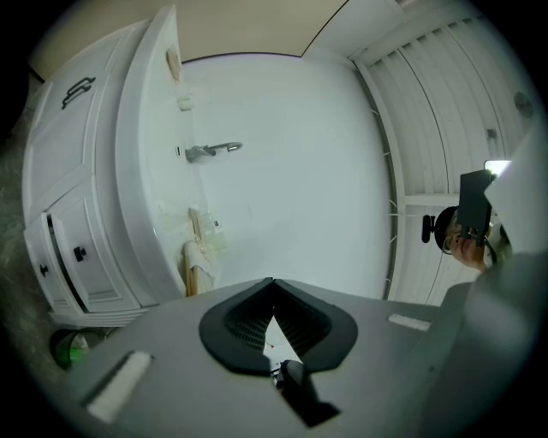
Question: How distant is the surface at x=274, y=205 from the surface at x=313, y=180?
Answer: My estimate is 0.325 m.

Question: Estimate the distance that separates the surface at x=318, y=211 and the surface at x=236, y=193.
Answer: I get 0.538 m.

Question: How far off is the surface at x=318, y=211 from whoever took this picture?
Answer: Roughly 0.847 m from the viewpoint.

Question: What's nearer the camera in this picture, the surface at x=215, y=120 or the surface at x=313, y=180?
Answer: The surface at x=215, y=120 is in front.

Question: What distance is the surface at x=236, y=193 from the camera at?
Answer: 0.653 m.

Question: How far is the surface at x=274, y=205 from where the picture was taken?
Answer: Roughly 0.732 m from the viewpoint.

